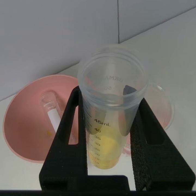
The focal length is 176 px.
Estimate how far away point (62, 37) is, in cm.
34.9
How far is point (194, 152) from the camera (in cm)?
28.2
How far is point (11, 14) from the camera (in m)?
0.271
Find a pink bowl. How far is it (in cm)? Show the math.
Position in the image: (26, 136)
Edges: (16, 155), (52, 75)
Apparent span = √((52 − 16)² + (155 − 75)²) = 88 px
Physical span ≈ 14.2 cm
Depth = focal length × physical span / apparent span = 176 × 14.2 / 88 = 28.4 cm
